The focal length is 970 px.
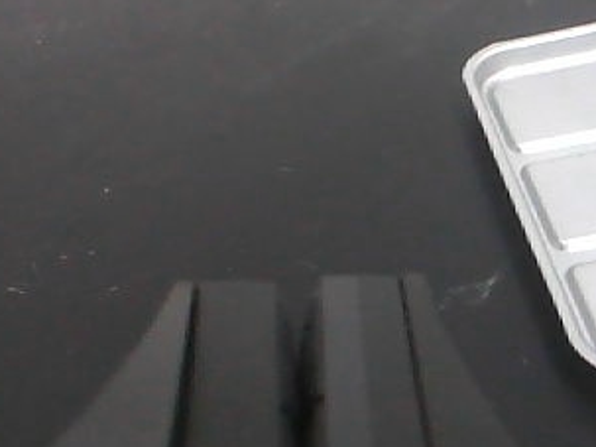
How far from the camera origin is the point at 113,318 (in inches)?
11.97

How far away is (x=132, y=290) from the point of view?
0.311 meters

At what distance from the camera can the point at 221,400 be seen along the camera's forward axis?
9.4 cm

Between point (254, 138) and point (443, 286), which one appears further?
point (254, 138)

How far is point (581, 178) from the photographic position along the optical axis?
0.304m

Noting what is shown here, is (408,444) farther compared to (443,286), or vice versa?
(443,286)

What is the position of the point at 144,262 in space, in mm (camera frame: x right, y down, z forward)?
(-50, 13, 318)

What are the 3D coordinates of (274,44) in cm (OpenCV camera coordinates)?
(-1.0, -7.3, 39.1)

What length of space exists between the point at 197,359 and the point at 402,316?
0.022 metres

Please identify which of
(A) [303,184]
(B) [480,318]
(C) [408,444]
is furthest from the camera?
(A) [303,184]

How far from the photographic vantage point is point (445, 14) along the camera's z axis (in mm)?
382

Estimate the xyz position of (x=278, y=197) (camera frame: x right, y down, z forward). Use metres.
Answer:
(-0.007, -0.009, 0.327)

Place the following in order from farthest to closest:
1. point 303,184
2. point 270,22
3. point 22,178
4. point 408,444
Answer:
point 270,22 → point 22,178 → point 303,184 → point 408,444

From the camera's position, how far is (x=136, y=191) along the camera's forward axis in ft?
1.123

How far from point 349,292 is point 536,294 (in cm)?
18.3

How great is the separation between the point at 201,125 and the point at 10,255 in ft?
0.272

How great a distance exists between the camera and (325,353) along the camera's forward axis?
0.317ft

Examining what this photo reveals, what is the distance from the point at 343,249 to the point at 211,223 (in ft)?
0.157

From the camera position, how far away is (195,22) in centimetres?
41.4

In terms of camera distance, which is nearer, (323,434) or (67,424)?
(323,434)

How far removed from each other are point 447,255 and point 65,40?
0.216 meters

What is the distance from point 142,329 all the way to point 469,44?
165 mm

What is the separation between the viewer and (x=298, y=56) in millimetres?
382
